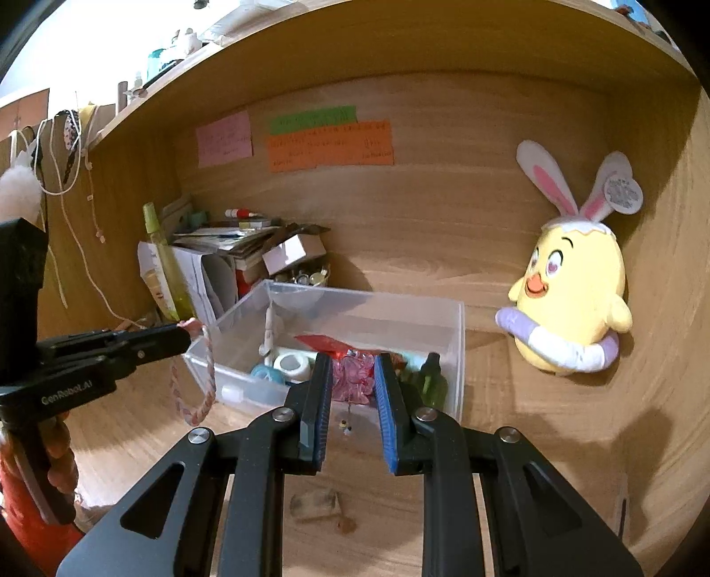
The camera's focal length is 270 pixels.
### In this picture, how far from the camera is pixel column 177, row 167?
Close to 0.471 m.

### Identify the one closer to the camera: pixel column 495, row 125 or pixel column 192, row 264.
Pixel column 495, row 125 is nearer the lens.

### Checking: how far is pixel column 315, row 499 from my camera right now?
The camera is 0.171 m from pixel column 315, row 499.

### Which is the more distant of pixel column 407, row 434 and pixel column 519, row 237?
Pixel column 519, row 237 lies farther out.

